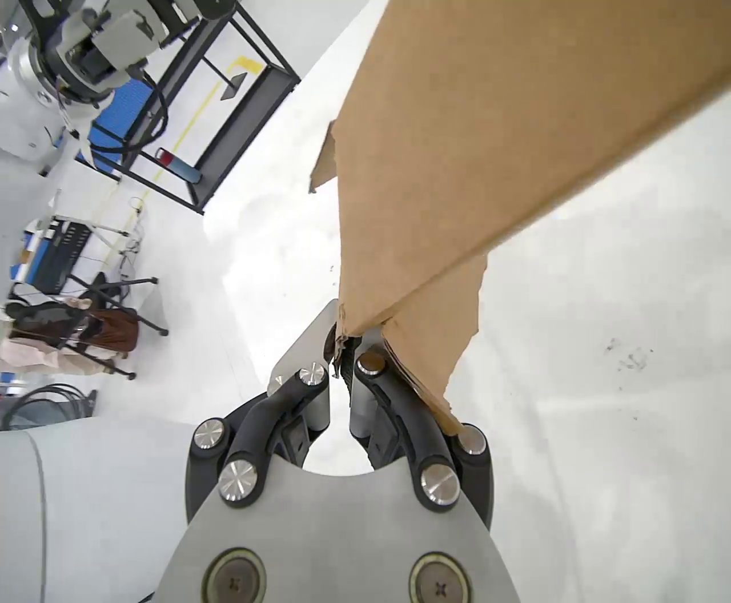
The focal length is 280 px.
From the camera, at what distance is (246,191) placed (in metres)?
0.475

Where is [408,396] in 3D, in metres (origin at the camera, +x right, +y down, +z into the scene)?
(0.018, 0.028, 0.076)

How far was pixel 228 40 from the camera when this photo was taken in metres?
2.422

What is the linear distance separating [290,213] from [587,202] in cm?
33.8

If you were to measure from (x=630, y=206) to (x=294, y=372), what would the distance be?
0.842 feet

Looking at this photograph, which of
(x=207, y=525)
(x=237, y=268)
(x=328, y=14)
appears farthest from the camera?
(x=328, y=14)

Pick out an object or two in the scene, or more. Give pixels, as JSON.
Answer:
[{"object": "carton", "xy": [457, 172]}]

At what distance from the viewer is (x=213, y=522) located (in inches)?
2.08

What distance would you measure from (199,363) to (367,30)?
4.995ft

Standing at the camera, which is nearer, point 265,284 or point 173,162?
point 265,284

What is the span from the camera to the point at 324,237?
34.4cm

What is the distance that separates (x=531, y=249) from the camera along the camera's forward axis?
0.209 meters

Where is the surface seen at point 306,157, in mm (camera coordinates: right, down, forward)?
(-58, -208, 408)

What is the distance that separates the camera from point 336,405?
0.886 feet

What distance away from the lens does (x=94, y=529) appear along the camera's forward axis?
0.209m

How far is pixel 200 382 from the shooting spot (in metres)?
1.397

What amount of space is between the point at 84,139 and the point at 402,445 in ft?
1.154

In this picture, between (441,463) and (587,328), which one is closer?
(441,463)
